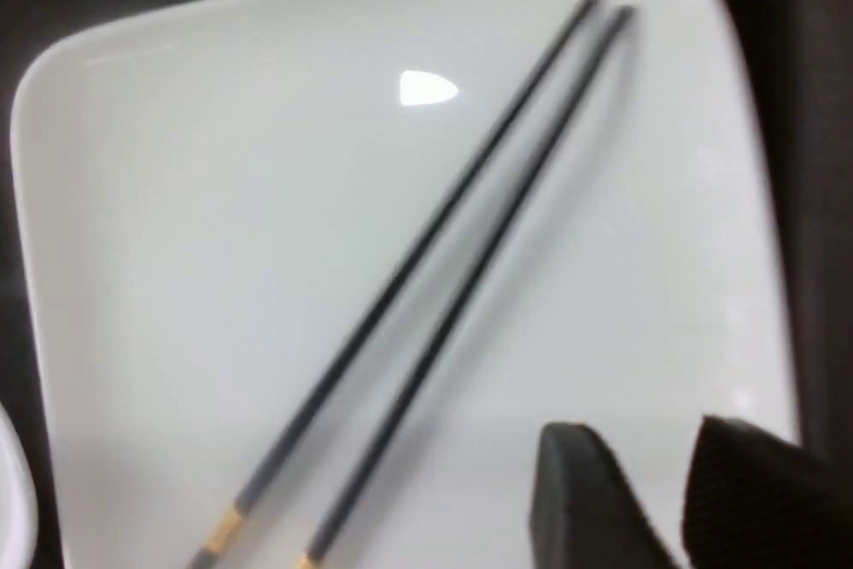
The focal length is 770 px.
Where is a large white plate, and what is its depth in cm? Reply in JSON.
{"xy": [206, 252], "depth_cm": 27.4}
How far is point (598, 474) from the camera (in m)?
0.095
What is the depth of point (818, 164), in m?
0.217
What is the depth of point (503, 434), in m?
0.258
